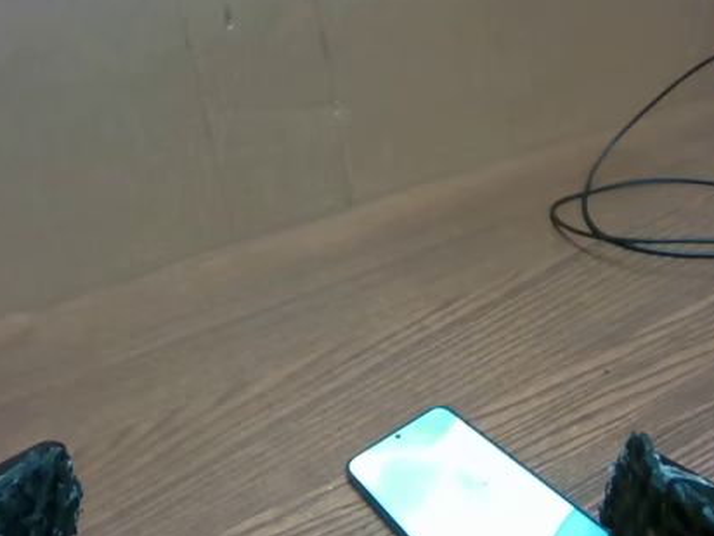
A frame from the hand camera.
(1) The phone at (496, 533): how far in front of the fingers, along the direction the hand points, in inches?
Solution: About 4.5 in along the axis.
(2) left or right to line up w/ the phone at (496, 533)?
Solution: For the phone at (496, 533), it's right.
